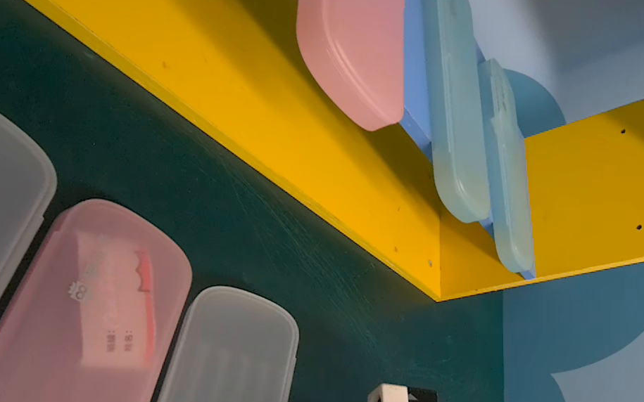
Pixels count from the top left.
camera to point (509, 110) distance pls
50.2 centimeters

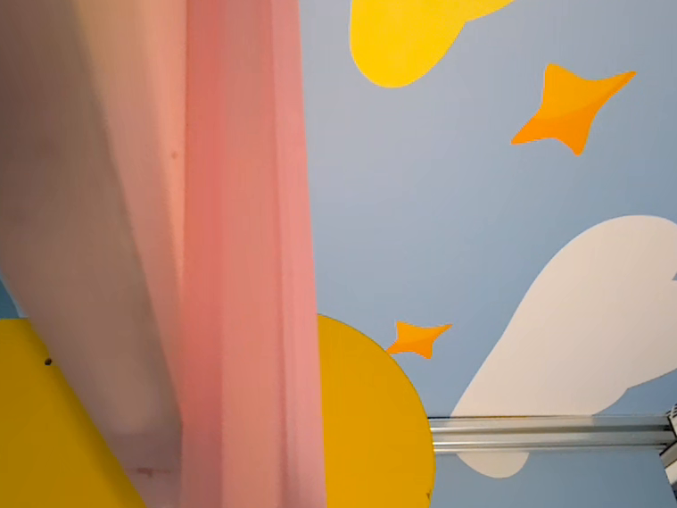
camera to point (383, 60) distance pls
41.1 centimeters

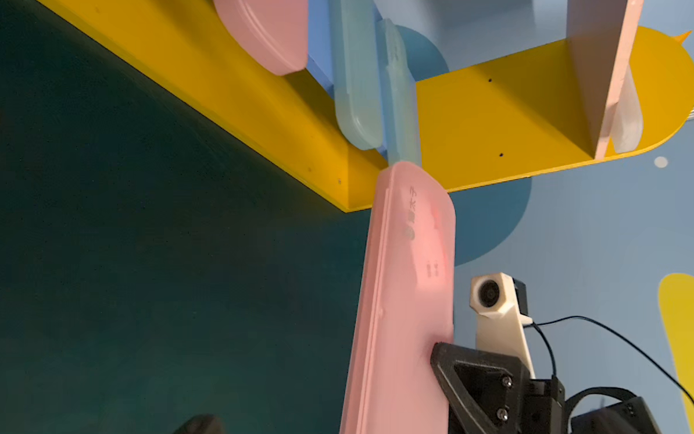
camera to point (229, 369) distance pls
41.0 centimeters

